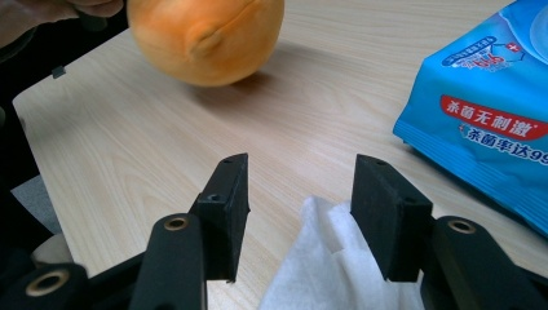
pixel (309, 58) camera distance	31.0 cm
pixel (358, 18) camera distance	33.9 cm
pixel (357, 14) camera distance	34.5 cm
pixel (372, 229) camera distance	8.5 cm
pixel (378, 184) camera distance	8.2 cm
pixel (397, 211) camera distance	7.0 cm
